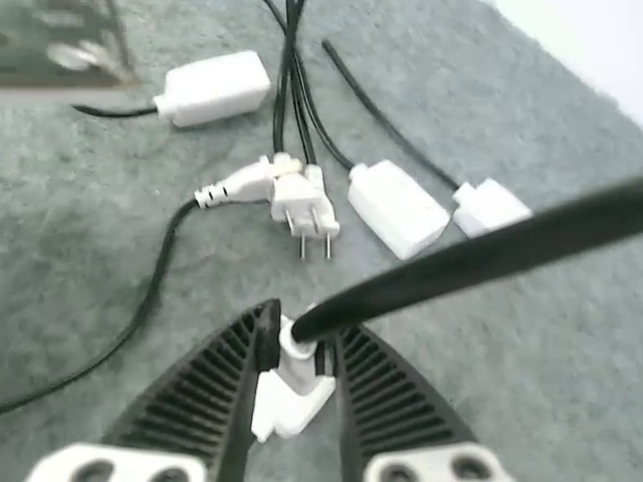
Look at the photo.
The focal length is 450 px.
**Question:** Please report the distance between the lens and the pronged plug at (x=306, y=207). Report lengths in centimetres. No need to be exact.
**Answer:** 21 cm.

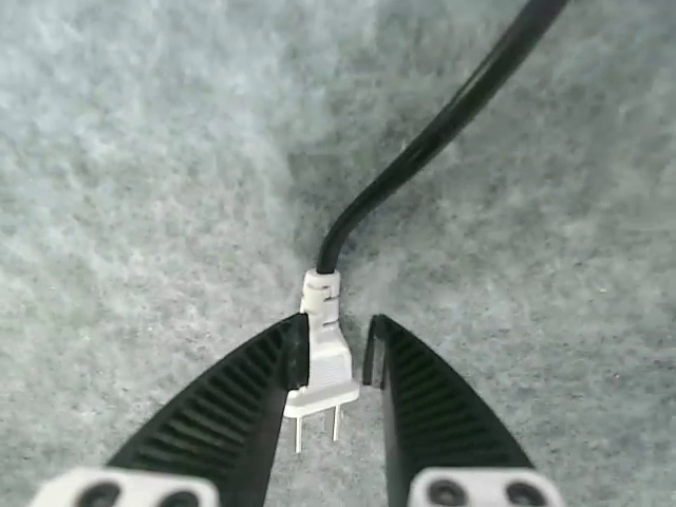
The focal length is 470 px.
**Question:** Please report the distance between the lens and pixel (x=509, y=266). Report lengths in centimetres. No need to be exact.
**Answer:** 13 cm.

